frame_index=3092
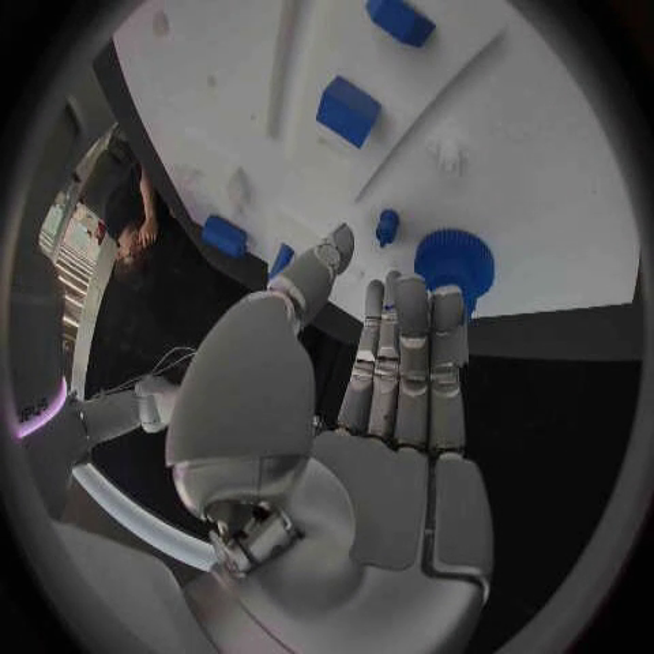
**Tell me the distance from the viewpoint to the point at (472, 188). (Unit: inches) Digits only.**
2.8

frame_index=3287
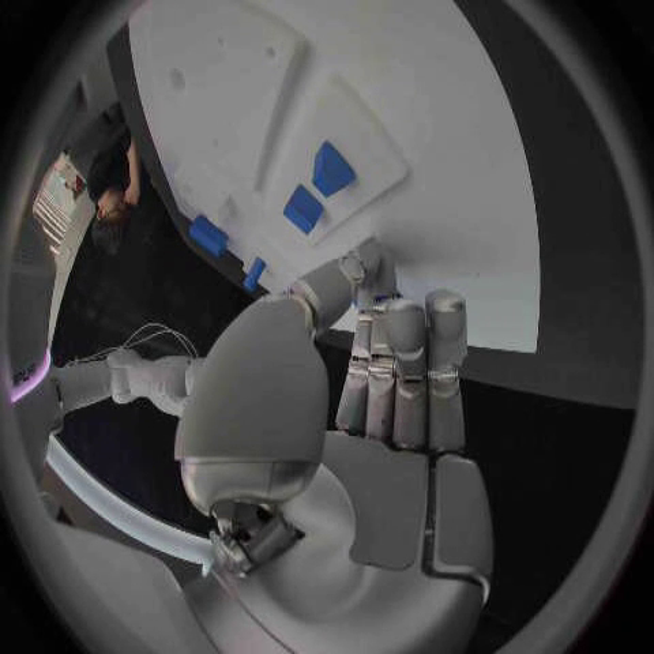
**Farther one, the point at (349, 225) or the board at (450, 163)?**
point at (349, 225)

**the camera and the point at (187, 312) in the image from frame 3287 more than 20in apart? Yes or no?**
Yes

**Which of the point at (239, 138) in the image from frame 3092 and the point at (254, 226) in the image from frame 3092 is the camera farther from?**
point at (254, 226) in the image from frame 3092

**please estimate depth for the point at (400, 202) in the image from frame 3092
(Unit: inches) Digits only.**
4.2

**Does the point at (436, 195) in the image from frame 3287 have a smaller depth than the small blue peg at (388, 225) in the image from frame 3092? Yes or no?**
Yes

